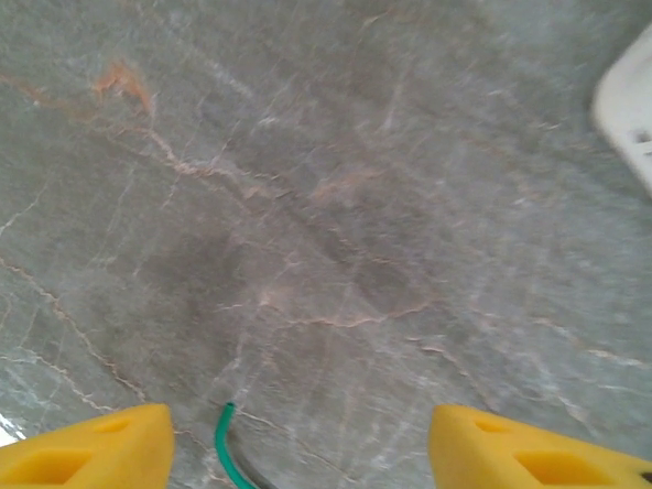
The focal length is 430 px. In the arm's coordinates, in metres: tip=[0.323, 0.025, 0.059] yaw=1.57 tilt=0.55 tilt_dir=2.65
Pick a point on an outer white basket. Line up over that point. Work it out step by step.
Outer white basket: at (623, 94)
Going straight down, the gripper lands at: (260, 377)
Error right in the picture ≈ 0.123 m
Error up in the picture ≈ 0.092 m
Picture right, in the arm's axes = (cos(yaw), sin(yaw)) = (cos(1.57), sin(1.57)) = (0.001, 1.000)
Picture up, in the arm's axes = (-sin(yaw), cos(yaw)) = (-1.000, 0.001)
Move = error right * picture right + error up * picture up = 0.123 * (0.001, 1.000) + 0.092 * (-1.000, 0.001) = (-0.092, 0.123) m
Goal = tip + move = (0.323, 0.025) + (-0.092, 0.123) = (0.231, 0.148) m
Distance to move = sqrt((-0.092)^2 + 0.123^2) = 0.154 m
Lined up before moving (within 0.02 m)? 0.154 >= 0.02, so no
